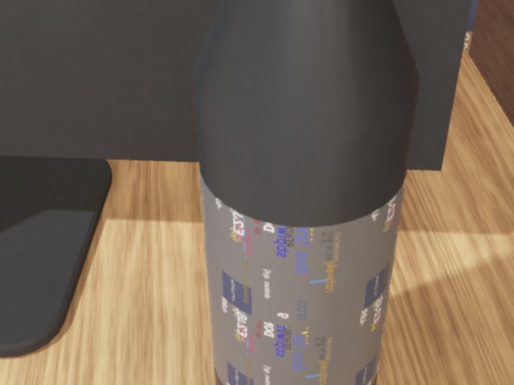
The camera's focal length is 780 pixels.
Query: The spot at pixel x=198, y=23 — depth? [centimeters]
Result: 36.0 cm
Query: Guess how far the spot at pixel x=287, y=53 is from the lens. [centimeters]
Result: 22.6 cm
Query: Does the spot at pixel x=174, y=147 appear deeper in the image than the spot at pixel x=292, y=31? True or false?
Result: true
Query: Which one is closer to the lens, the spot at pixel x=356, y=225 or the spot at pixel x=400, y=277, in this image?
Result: the spot at pixel x=356, y=225
